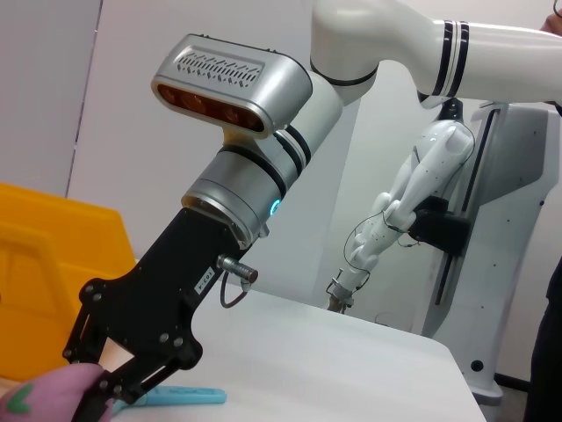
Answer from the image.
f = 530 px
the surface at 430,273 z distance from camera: 216 cm
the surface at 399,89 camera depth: 253 cm
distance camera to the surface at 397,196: 218 cm
